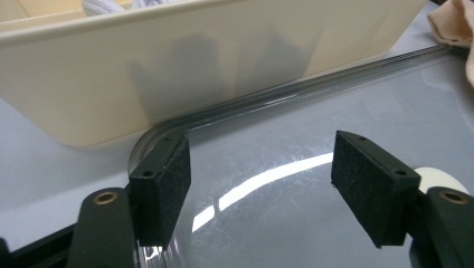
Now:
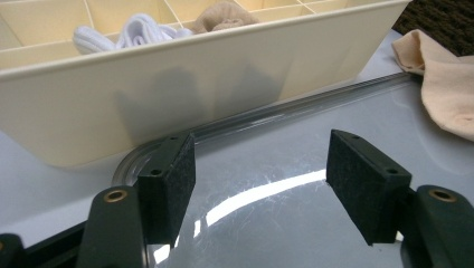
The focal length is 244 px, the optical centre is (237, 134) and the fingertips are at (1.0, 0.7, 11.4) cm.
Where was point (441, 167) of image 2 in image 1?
out of view
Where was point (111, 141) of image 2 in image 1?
[126, 119]
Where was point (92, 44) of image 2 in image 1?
[101, 8]
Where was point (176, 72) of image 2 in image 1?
[195, 39]
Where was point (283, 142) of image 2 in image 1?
[310, 121]
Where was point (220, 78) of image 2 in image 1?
[243, 48]
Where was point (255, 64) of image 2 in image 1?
[282, 32]
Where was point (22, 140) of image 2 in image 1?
[33, 115]
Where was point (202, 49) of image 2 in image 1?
[224, 12]
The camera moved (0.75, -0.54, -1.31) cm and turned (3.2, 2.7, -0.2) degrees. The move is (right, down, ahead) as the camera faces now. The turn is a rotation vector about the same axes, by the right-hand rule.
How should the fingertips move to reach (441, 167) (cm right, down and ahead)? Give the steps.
In image 1: out of view, so can't triangulate
Depth ≈ 17.8 cm
Right of the camera ≈ 15.1 cm
Down from the camera ≈ 2.5 cm
Offset = (right, down, depth) - fingertips = (15.1, 2.5, 17.8) - (1.0, 0.7, 11.4) = (14.1, 1.8, 6.4) cm
Would the fingertips close on that exact spot? no
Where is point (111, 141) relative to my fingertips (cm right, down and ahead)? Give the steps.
In image 1: (126, 119)
Lens distortion: small
Without the rotation = (126, 119) rotated by (-3.2, -2.7, 0.2) degrees = (112, 132)
Disparity in y = 132 - 141 = -9 px, too small to triangulate
Depth ≈ 14.6 cm
Right of the camera = (x - centre x) * depth / focal length = (111 - 237) * 14.6 / 244 = -7.5 cm
Down from the camera = (y - centre y) * depth / focal length = (141 - 134) * 14.6 / 244 = 0.4 cm
Offset = (right, down, depth) - fingertips = (-7.5, 0.4, 14.6) - (1.0, 0.7, 11.4) = (-8.5, -0.3, 3.2) cm
Would the fingertips close on that exact spot? no
